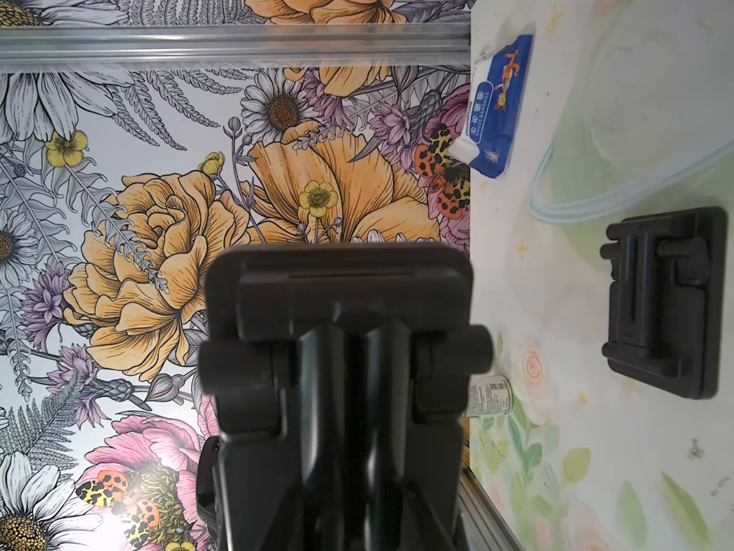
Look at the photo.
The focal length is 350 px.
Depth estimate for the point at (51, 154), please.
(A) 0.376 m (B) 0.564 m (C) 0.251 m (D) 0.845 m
(B)
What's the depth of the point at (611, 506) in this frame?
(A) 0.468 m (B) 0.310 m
(B)
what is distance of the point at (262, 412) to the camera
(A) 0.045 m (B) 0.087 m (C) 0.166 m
(B)
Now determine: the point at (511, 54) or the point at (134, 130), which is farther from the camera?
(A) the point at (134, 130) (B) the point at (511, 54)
(A)
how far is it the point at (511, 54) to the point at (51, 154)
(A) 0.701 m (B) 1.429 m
(A)
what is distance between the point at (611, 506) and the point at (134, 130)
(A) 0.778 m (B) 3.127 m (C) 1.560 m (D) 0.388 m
(A)
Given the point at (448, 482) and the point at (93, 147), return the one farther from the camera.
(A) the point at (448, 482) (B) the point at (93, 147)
(B)
